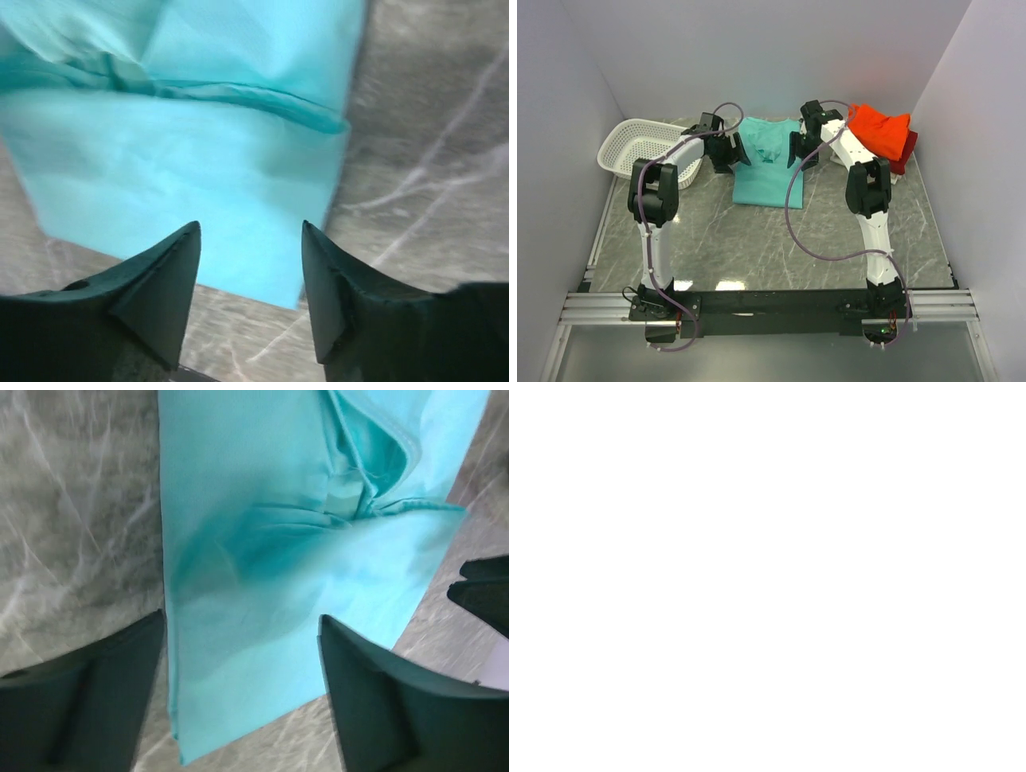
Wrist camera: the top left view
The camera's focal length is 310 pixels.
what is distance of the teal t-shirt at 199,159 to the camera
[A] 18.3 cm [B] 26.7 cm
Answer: A
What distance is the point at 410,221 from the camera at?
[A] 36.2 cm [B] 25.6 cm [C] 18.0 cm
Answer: C
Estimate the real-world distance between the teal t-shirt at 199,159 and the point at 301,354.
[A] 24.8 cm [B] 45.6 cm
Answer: A
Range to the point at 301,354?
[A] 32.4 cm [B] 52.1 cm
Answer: A
